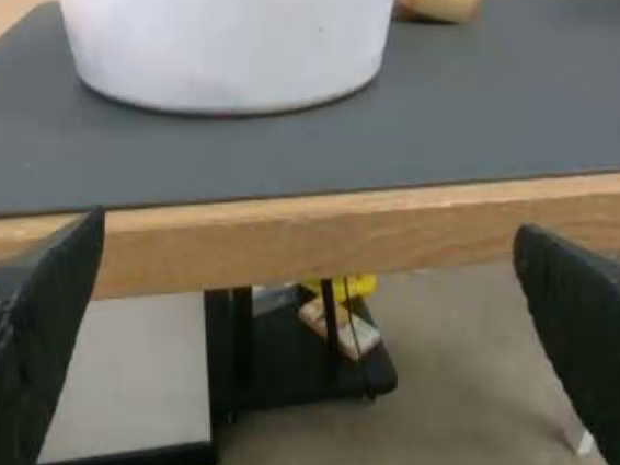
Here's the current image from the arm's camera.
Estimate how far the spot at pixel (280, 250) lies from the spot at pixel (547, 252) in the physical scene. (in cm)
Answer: roughly 12.2 centimeters
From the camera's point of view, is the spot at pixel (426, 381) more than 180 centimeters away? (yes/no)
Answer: no
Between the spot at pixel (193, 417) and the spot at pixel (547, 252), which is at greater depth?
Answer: the spot at pixel (193, 417)
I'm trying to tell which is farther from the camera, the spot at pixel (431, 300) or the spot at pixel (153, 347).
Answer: the spot at pixel (431, 300)
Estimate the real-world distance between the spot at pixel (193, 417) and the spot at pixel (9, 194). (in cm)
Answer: roughly 92.1 centimeters
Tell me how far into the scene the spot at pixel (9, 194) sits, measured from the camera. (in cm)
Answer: roughly 21.0 centimeters
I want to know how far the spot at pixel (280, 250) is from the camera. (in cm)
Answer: roughly 22.2 centimeters
